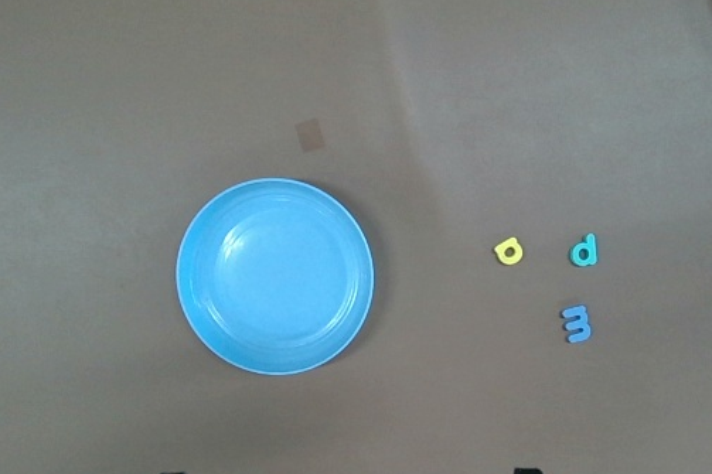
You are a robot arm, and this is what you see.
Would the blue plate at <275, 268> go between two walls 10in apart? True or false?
True.
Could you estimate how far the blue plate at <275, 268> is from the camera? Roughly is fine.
57cm.
